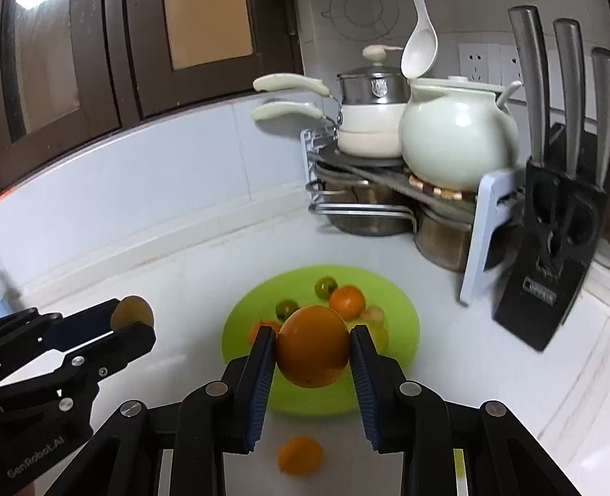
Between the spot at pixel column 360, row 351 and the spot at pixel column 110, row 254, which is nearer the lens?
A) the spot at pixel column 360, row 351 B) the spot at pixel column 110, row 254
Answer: A
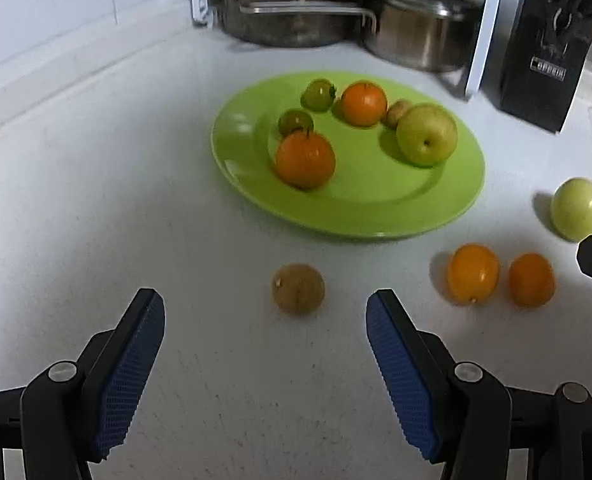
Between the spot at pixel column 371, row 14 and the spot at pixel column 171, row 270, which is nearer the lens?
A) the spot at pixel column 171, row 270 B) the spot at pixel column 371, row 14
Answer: A
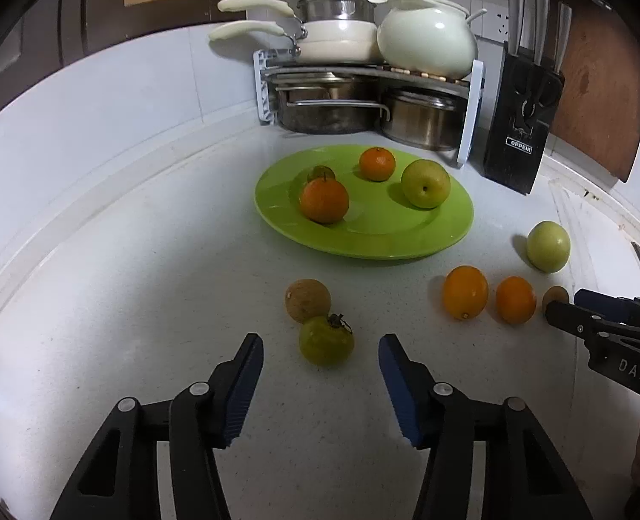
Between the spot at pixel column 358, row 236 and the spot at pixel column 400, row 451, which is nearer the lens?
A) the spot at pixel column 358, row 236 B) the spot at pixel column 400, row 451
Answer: B
